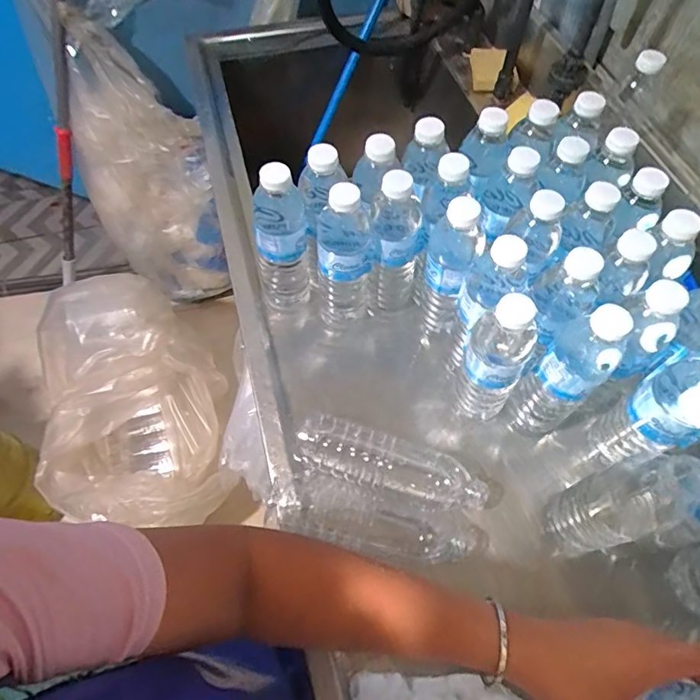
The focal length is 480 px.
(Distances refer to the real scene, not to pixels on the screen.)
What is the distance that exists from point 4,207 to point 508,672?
8.060 feet

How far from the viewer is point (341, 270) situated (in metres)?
0.541

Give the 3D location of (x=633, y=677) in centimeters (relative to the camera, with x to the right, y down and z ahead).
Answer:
(19.0, 22.0, 32.0)

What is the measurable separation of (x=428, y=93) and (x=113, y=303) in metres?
0.903

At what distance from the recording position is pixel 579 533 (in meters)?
0.487

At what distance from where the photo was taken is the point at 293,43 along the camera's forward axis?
40.68 inches

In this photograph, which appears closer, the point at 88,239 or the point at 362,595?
the point at 362,595

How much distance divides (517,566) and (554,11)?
0.877 meters

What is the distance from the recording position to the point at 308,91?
104.5 cm

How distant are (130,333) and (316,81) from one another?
747mm

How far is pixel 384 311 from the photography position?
64.5 cm

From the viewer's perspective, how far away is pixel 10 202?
1995 mm

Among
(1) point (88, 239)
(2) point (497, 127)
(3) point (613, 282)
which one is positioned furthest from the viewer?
(1) point (88, 239)

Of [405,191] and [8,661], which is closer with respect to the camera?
[8,661]

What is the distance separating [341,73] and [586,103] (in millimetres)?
606

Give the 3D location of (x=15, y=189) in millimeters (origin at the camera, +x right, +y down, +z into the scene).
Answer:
(-1348, -647, 1923)

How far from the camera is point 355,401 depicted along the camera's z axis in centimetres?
60.9

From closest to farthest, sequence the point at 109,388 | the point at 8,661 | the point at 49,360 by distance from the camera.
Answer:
the point at 8,661 < the point at 109,388 < the point at 49,360

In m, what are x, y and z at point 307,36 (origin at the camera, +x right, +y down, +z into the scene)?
(-0.092, -0.681, 1.035)

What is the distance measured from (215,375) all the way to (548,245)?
907 millimetres

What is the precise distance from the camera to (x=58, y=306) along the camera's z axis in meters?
1.180

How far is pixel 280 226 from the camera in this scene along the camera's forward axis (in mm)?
554

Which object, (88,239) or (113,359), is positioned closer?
(113,359)
